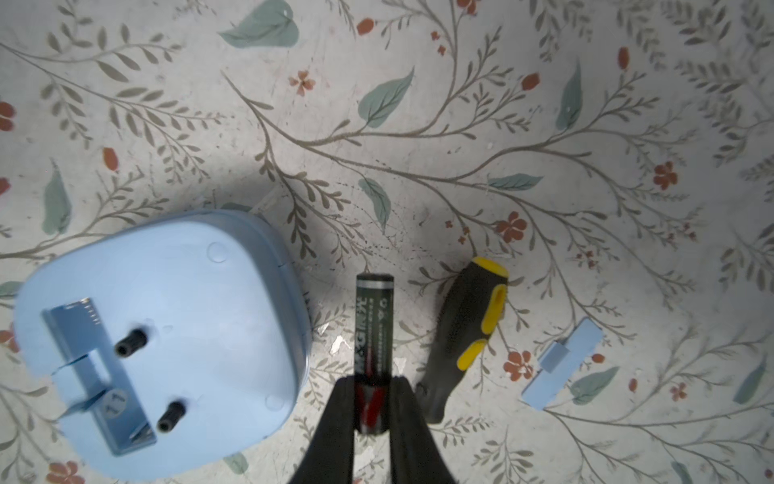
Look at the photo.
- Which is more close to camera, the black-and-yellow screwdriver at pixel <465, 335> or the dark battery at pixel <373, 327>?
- The dark battery
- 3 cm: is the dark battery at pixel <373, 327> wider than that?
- No
